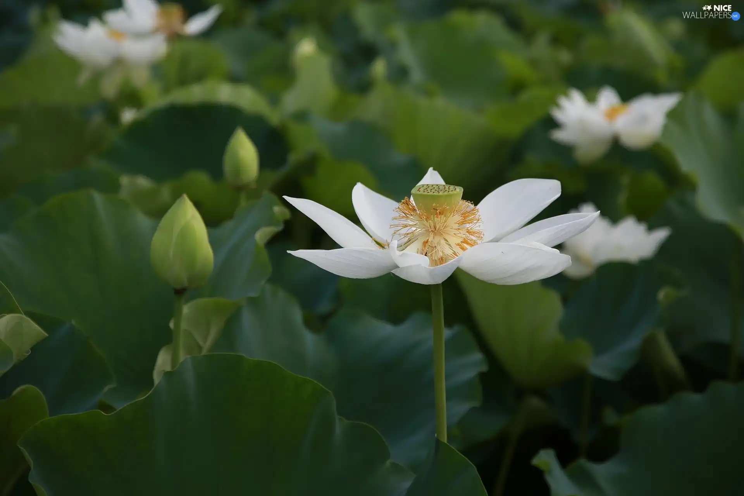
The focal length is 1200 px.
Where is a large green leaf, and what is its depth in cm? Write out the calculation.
Location: (364, 365)
Opposite edges: (231, 318), (474, 405)
Apparent size = sqrt((474 - 231)^2 + (405 - 318)^2) = 258 px
Real size: about 23.3 cm
Distance from the camera = focal length * real size / apparent size = 1200 * 23.3 / 258 = 108.4 cm
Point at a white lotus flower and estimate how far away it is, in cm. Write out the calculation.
Location: (447, 233)
Opposite edges: (291, 251), (590, 224)
Apparent size = sqrt((590 - 291)^2 + (251 - 224)^2) = 300 px
Real size: about 23.2 cm
Distance from the camera = focal length * real size / apparent size = 1200 * 23.2 / 300 = 92.8 cm
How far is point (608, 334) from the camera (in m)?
1.286
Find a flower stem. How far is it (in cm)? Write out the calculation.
Location: (439, 361)
Opposite edges: (436, 284), (443, 441)
Apparent size = sqrt((443 - 436)^2 + (441 - 284)^2) = 157 px
Real size: about 11.5 cm
Distance from the camera = focal length * real size / apparent size = 1200 * 11.5 / 157 = 87.9 cm
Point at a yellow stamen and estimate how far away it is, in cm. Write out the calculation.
Location: (438, 229)
Opposite edges: (390, 226), (482, 232)
Apparent size = sqrt((482 - 390)^2 + (232 - 226)^2) = 92 px
Real size: about 7.3 cm
Distance from the camera = focal length * real size / apparent size = 1200 * 7.3 / 92 = 95.2 cm
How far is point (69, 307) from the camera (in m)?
1.091
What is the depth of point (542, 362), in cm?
121.0
